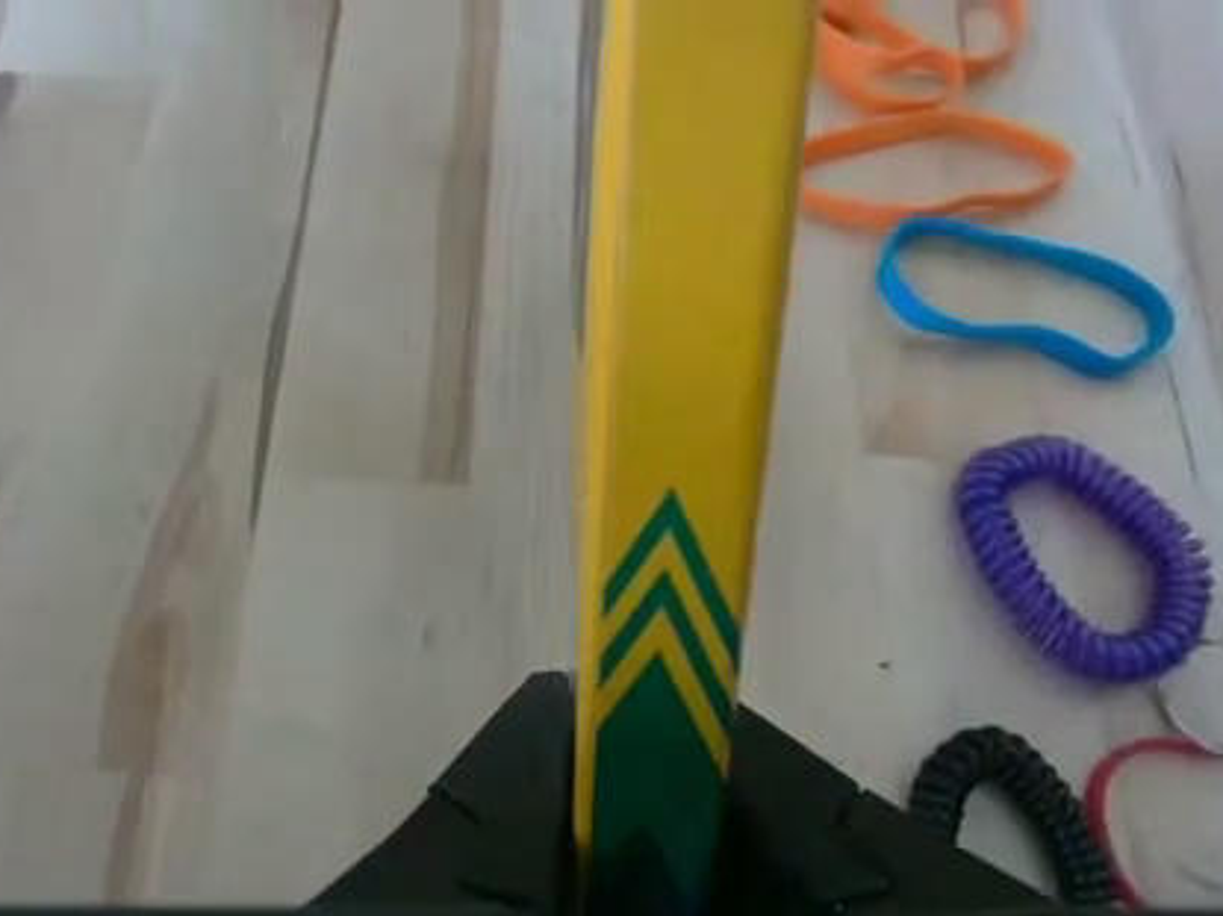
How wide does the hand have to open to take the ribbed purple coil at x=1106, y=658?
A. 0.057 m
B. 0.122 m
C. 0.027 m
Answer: A
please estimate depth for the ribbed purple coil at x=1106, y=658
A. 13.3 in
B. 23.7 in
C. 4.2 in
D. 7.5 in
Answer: D
